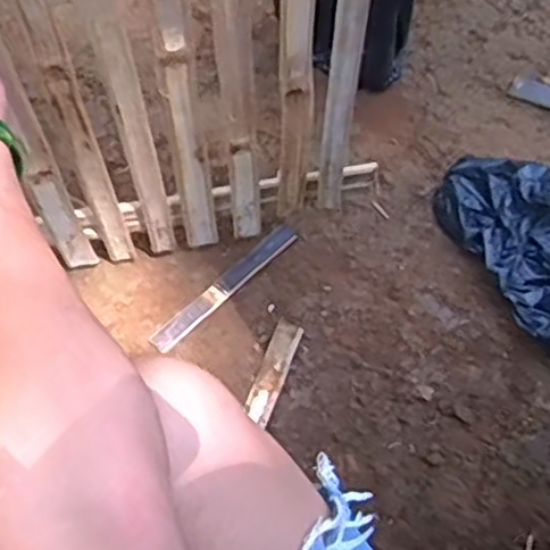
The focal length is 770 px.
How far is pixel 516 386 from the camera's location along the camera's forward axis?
844 mm

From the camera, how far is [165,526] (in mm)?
308

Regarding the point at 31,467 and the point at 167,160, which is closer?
the point at 31,467

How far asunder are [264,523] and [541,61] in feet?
2.75

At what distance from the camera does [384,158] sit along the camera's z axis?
973 mm

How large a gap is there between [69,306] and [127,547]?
0.13m

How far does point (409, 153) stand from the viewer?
977 millimetres

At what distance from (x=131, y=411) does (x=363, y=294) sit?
22.47 inches

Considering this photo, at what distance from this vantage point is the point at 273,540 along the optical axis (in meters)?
0.39

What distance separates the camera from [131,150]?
0.71m

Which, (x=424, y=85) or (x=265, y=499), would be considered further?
(x=424, y=85)

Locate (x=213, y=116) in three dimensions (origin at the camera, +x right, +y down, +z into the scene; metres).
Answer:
(-0.056, -0.143, 0.692)

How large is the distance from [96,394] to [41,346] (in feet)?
0.12

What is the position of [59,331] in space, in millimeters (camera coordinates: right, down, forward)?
(-99, 26, 354)

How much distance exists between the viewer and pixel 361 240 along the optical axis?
91.3cm

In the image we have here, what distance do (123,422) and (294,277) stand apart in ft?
1.87

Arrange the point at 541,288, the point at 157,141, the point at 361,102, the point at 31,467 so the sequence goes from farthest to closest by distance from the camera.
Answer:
the point at 361,102
the point at 541,288
the point at 157,141
the point at 31,467

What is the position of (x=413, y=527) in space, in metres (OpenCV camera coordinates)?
(0.139, 0.255, 0.783)

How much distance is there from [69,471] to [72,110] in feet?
1.36

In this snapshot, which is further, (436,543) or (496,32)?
(496,32)

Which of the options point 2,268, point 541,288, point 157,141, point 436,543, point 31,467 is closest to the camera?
point 31,467

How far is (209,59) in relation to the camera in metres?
0.63

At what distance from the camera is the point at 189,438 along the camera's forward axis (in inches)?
14.71
